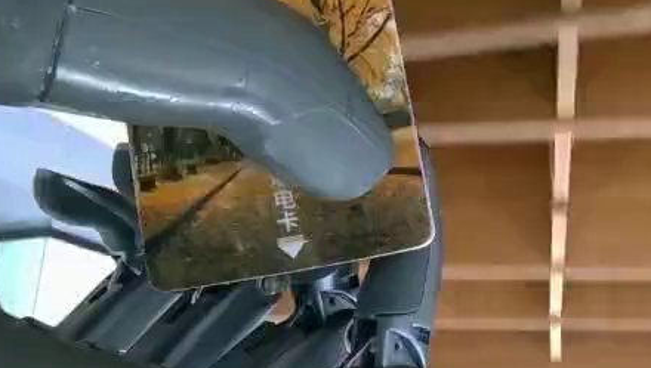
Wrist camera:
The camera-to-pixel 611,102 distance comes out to 6 in.
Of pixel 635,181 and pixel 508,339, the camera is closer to pixel 635,181.
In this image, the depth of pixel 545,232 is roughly 7 in.
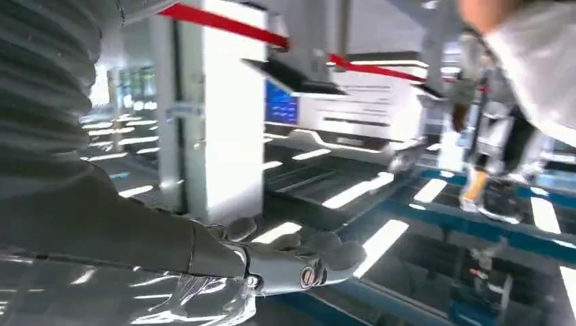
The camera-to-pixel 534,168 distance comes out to 62 in.
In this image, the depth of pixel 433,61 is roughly 118 in.
